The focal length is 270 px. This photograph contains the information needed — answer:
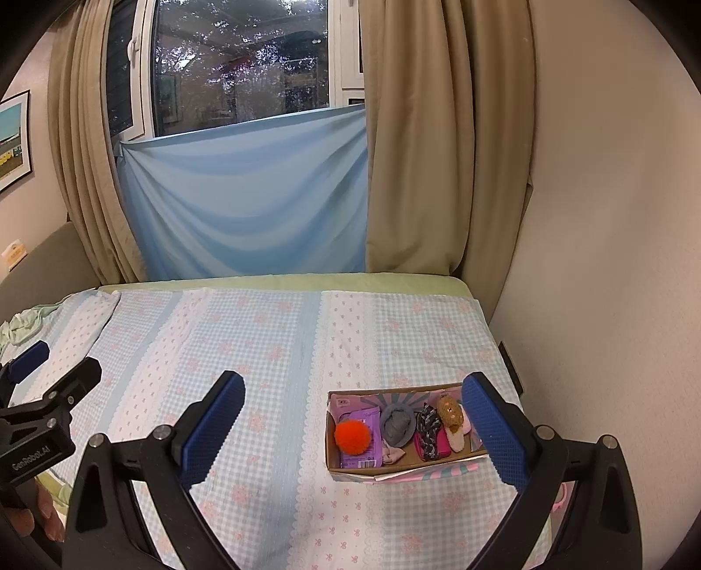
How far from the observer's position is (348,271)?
1.20 meters

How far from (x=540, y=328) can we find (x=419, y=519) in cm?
64.8

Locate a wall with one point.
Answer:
[613, 263]

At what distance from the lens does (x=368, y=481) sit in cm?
42.7

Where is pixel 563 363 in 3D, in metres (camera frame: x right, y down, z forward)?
(0.589, 0.190, 0.557)

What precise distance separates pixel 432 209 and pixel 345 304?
1.380 ft

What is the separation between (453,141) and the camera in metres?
0.65

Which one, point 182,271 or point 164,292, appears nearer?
point 164,292

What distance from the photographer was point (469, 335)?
73.2cm

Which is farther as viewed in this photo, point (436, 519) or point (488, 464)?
point (488, 464)

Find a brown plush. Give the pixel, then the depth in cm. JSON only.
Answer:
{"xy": [451, 410], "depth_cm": 45.7}

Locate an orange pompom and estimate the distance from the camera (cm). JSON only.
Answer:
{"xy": [352, 436], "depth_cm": 44.4}

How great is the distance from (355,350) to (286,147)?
76.4 centimetres

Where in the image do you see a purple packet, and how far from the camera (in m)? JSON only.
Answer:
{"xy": [363, 416], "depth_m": 0.516}

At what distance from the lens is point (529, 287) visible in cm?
74.8

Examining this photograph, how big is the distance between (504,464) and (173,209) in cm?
133.9

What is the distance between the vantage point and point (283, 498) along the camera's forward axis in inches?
15.80

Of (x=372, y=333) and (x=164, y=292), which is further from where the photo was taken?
(x=164, y=292)

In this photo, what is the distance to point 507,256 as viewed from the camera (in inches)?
33.33

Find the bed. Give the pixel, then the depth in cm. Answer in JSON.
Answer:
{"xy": [271, 350], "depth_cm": 70.5}

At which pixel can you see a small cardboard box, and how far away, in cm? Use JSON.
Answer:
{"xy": [396, 471], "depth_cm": 38.7}

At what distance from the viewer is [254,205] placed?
101.6cm

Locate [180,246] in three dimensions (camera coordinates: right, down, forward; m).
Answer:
(-0.819, -0.231, 1.104)
